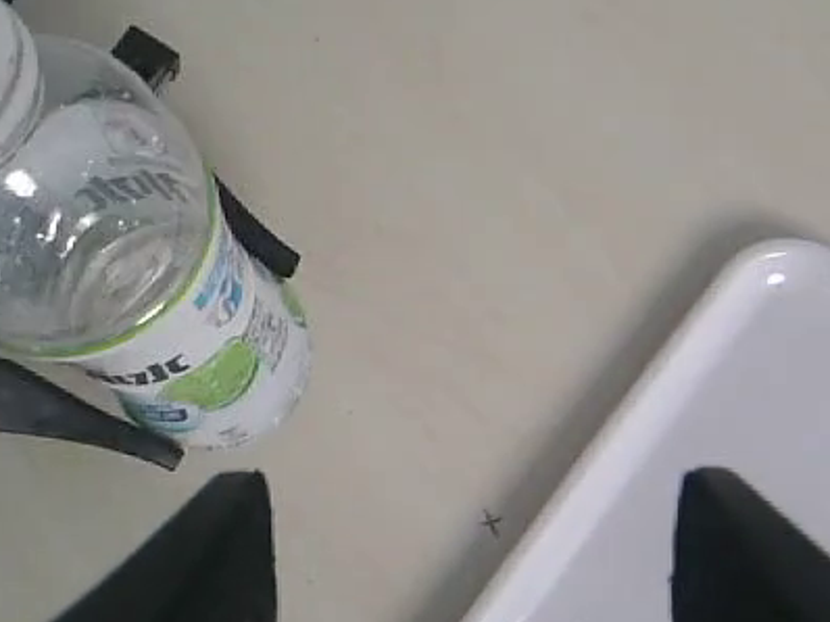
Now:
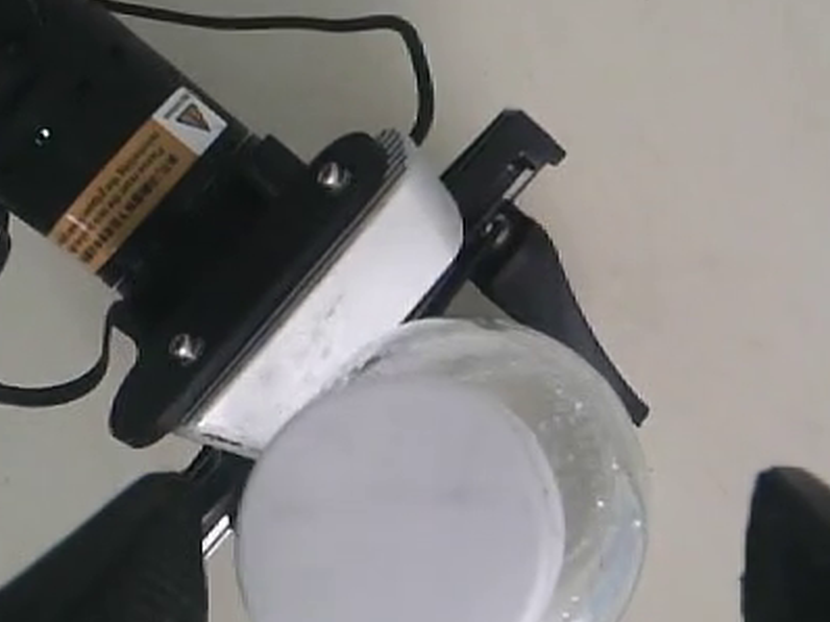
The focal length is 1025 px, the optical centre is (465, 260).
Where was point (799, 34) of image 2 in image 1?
[441, 57]
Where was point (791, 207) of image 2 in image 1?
[447, 188]
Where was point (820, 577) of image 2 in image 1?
on the gripper
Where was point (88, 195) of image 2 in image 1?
out of view
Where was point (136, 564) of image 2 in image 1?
on the gripper
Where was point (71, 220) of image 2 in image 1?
out of view
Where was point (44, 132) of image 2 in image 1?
out of view
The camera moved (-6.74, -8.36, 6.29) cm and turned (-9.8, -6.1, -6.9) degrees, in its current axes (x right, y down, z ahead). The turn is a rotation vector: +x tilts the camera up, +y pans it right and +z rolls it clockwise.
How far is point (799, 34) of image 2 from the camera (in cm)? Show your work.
Same point in image 1: (441, 57)
Lens distortion: small
Corrected for the turn = (441, 57) rotated by (9.8, 6.1, 6.9) degrees = (589, -129)
Parallax in x = 589 - 799 = -210 px
Pixels from centre = 589 - 465 = 124 px
Depth = (focal length × move right - pixels from centre × move ahead) / parallax = (1025 × (-6.74) - 124 × 6.29) / (-210) = (-6908.5 - 779.96) / (-210) = -7688.46 / (-210) = 36.6 cm
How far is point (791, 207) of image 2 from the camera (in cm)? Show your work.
Same point in image 1: (447, 188)
Lens distortion: small
Corrected for the turn = (447, 188) rotated by (9.8, 6.1, 6.9) degrees = (577, 12)
Parallax in x = 577 - 791 = -214 px
Pixels from centre = 577 - 465 = 112 px
Depth = (focal length × move right - pixels from centre × move ahead) / parallax = (1025 × (-6.74) - 112 × 6.29) / (-214) = (-6908.5 - 704.48) / (-214) = -7612.98 / (-214) = 35.6 cm
